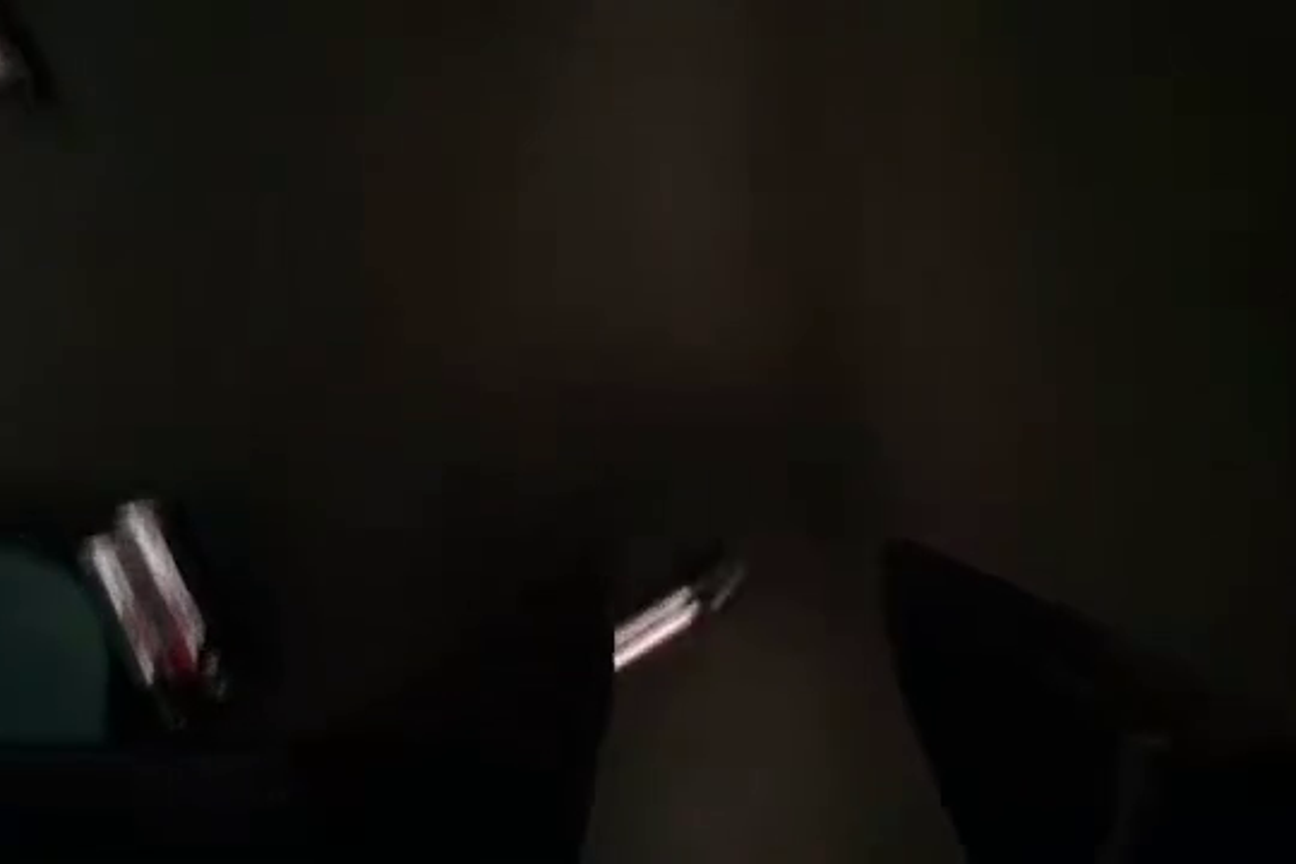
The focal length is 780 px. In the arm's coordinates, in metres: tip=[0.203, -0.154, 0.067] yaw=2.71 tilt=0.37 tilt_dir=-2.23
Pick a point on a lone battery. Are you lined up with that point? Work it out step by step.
Lone battery: at (673, 618)
Where the gripper would land: (696, 523)
Offset right in the picture ≈ -0.006 m
Offset up in the picture ≈ -0.021 m
Picture right, in the arm's axes = (cos(yaw), sin(yaw)) = (cos(2.71), sin(2.71)) = (-0.908, 0.418)
Picture up, in the arm's axes = (-sin(yaw), cos(yaw)) = (-0.418, -0.908)
Move = offset right × picture right + offset up × picture up = -0.006 × (-0.908, 0.418) + (-0.021) × (-0.418, -0.908) = (0.014, 0.017) m
New position = tip + move = (0.203, -0.154) + (0.014, 0.017) = (0.217, -0.137) m
Length of the move = √(0.014² + 0.017²) = 0.022 m
Lined up (within 0.02 m)? 0.022 ≥ 0.02, so no
